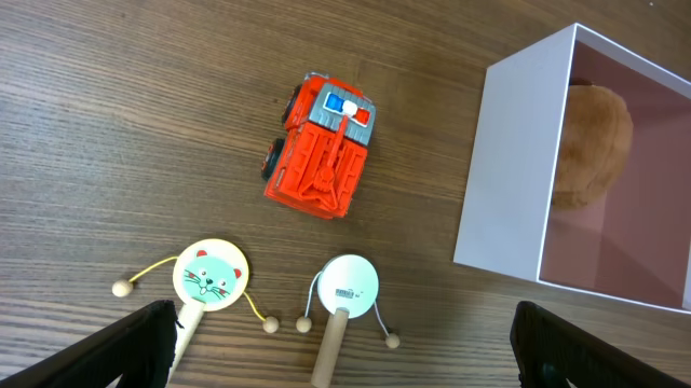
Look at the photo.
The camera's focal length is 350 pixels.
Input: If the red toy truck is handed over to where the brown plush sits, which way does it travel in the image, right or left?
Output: Right.
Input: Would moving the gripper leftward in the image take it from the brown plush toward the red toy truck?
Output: Yes.
